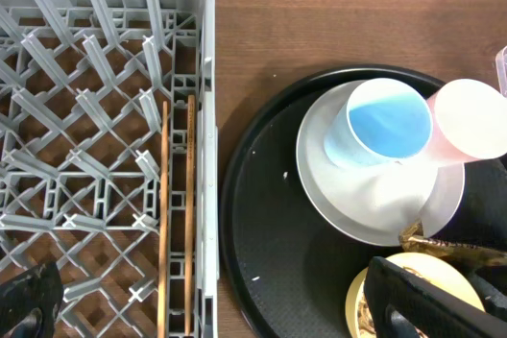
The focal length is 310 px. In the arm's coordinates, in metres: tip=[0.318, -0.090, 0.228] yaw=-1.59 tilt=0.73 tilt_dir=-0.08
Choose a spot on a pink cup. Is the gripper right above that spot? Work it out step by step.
Pink cup: at (474, 117)
Going straight down, the gripper lands at: (204, 263)
Error right in the image ≈ 0.244 m
Error up in the image ≈ 0.126 m
Image right, in the arm's axes = (cos(yaw), sin(yaw)) = (cos(-1.59), sin(-1.59)) = (-0.019, -1.000)
Image up, in the arm's axes = (-sin(yaw), cos(yaw)) = (1.000, -0.019)
Move = error right × image right + error up × image up = 0.244 × (-0.019, -1.000) + 0.126 × (1.000, -0.019) = (0.121, -0.246) m
Goal = tip + move = (0.318, -0.090) + (0.121, -0.246) = (0.439, -0.336) m
Length of the move = √(0.121² + (-0.246)²) = 0.274 m
Lined up (within 0.02 m)? 0.274 ≥ 0.02, so no
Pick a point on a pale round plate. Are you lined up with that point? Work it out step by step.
Pale round plate: at (372, 199)
Going straight down, the gripper lands at: (204, 263)
Error right in the image ≈ 0.186 m
Error up in the image ≈ 0.066 m
Image right, in the arm's axes = (cos(yaw), sin(yaw)) = (cos(-1.59), sin(-1.59)) = (-0.019, -1.000)
Image up, in the arm's axes = (-sin(yaw), cos(yaw)) = (1.000, -0.019)
Move = error right × image right + error up × image up = 0.186 × (-0.019, -1.000) + 0.066 × (1.000, -0.019) = (0.062, -0.187) m
Goal = tip + move = (0.318, -0.090) + (0.062, -0.187) = (0.380, -0.277) m
Length of the move = √(0.062² + (-0.187)²) = 0.197 m
Lined up (within 0.02 m)? 0.197 ≥ 0.02, so no
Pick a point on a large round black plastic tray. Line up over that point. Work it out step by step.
Large round black plastic tray: at (295, 262)
Going straight down, the gripper lands at: (204, 263)
Error right in the image ≈ 0.096 m
Error up in the image ≈ -0.002 m
Image right, in the arm's axes = (cos(yaw), sin(yaw)) = (cos(-1.59), sin(-1.59)) = (-0.019, -1.000)
Image up, in the arm's axes = (-sin(yaw), cos(yaw)) = (1.000, -0.019)
Move = error right × image right + error up × image up = 0.096 × (-0.019, -1.000) + (-0.002) × (1.000, -0.019) = (-0.004, -0.096) m
Goal = tip + move = (0.318, -0.090) + (-0.004, -0.096) = (0.314, -0.186) m
Length of the move = √((-0.004)² + (-0.096)²) = 0.096 m
Lined up already (within 0.02 m)? 0.096 ≥ 0.02, so no
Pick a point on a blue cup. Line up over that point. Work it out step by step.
Blue cup: at (380, 132)
Going straight down, the gripper lands at: (204, 263)
Error right in the image ≈ 0.174 m
Error up in the image ≈ 0.123 m
Image right, in the arm's axes = (cos(yaw), sin(yaw)) = (cos(-1.59), sin(-1.59)) = (-0.019, -1.000)
Image up, in the arm's axes = (-sin(yaw), cos(yaw)) = (1.000, -0.019)
Move = error right × image right + error up × image up = 0.174 × (-0.019, -1.000) + 0.123 × (1.000, -0.019) = (0.120, -0.176) m
Goal = tip + move = (0.318, -0.090) + (0.120, -0.176) = (0.438, -0.266) m
Length of the move = √(0.120² + (-0.176)²) = 0.213 m
Lined up already (within 0.02 m)? 0.213 ≥ 0.02, so no
